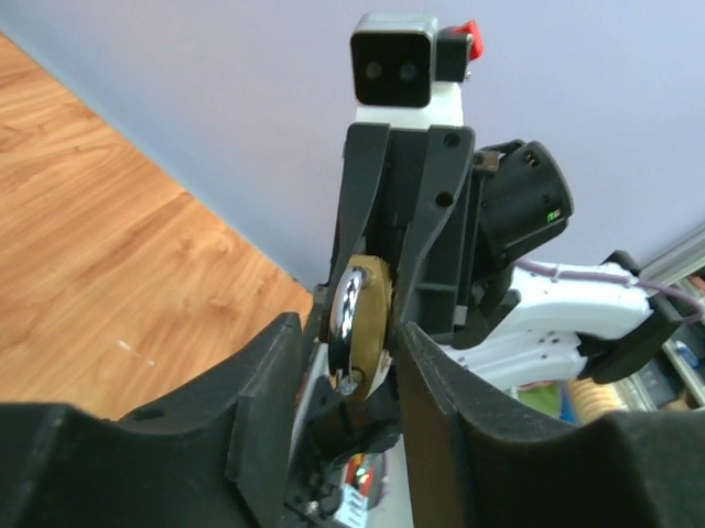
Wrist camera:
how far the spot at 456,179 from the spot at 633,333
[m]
Estimated: 0.350 metres.
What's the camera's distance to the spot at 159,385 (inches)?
Roughly 18.9 inches from the viewpoint.
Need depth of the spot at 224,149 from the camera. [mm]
Roughly 756 millimetres from the viewpoint.
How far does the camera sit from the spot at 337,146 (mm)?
Somewhere near 727 millimetres.
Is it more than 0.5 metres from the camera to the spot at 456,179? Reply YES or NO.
NO.
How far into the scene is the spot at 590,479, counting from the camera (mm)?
It's roughly 36 millimetres from the lens.
